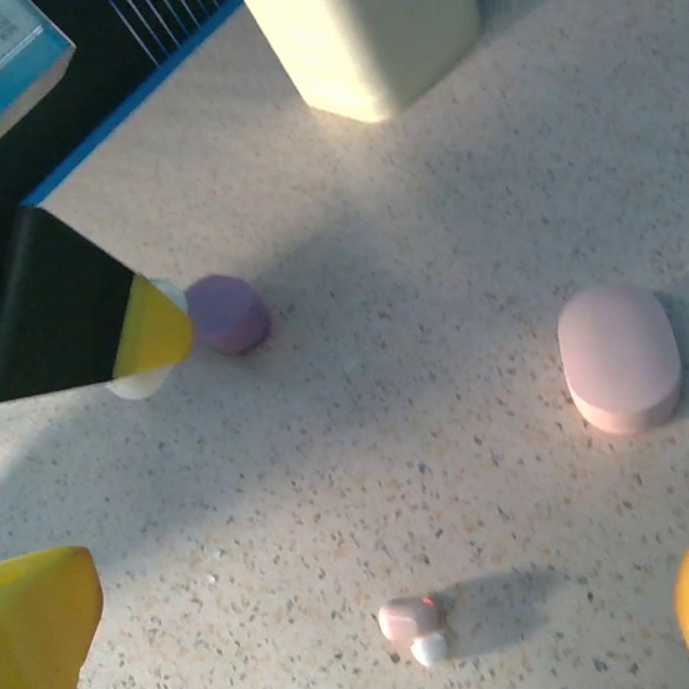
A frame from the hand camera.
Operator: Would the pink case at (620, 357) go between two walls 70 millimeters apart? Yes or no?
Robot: Yes.
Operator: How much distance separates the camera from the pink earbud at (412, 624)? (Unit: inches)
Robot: Approximately 8.0 inches.
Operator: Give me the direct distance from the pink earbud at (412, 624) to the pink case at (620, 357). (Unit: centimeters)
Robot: Approximately 12.1 centimeters.
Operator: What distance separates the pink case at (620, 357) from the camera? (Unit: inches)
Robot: Approximately 8.4 inches.
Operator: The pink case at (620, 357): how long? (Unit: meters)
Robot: Approximately 0.058 meters.
